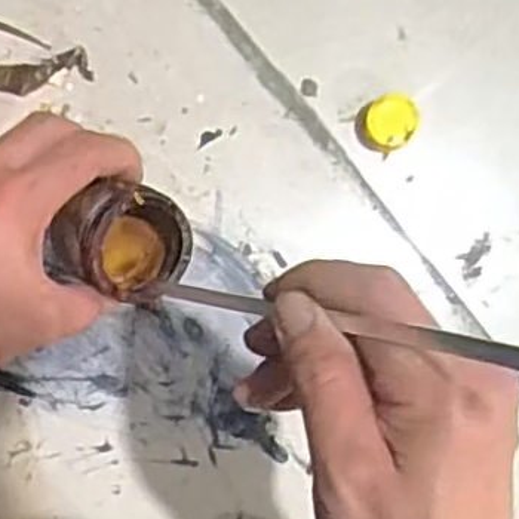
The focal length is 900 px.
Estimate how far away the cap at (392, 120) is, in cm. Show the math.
Endpoints: (356, 124), (420, 124)
Actual span ≈ 3.6 cm
Span in pixels = 420 - 356 = 64 px
Distance from the camera = focal length · actual span / span in pixels = 900 · 3.6 / 64 = 50.6 cm
